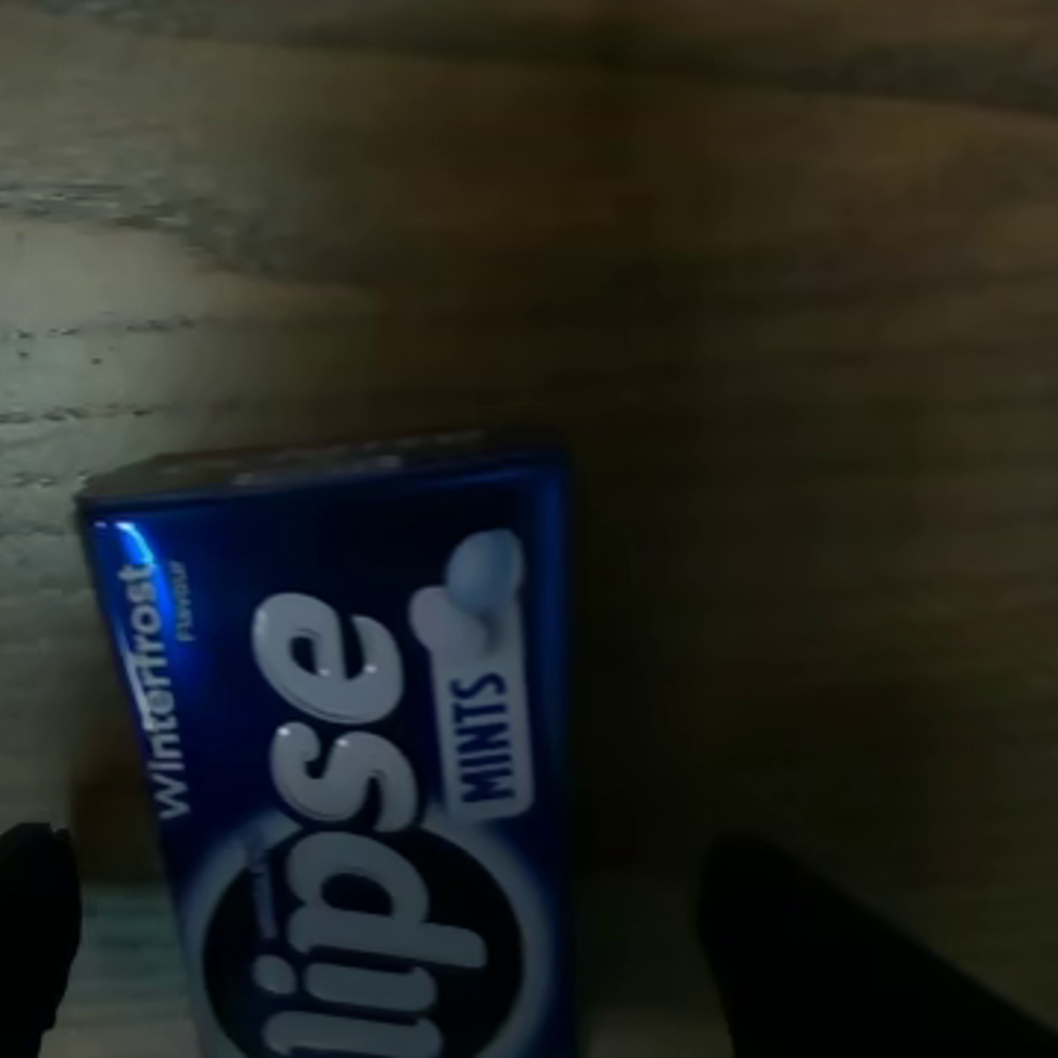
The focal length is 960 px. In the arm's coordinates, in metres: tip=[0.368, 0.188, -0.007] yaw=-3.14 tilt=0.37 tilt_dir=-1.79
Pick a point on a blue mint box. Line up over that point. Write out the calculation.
Blue mint box: at (351, 768)
Going straight down, the gripper lands at: (410, 823)
Offset right in the image ≈ -0.005 m
Offset up in the image ≈ 0.012 m
Image right, in the arm's axes = (cos(yaw), sin(yaw)) = (cos(-3.14), sin(-3.14)) = (-1.000, -0.002)
Image up, in the arm's axes = (-sin(yaw), cos(yaw)) = (0.002, -1.000)
Move = offset right × image right + offset up × image up = -0.005 × (-1.000, -0.002) + 0.012 × (0.002, -1.000) = (0.005, -0.012) m
New position = tip + move = (0.368, 0.188) + (0.005, -0.012) = (0.373, 0.176) m
Length of the move = √(0.005² + (-0.012)²) = 0.013 m
Already lined up (within 0.02 m)? 0.013 < 0.02, so yes
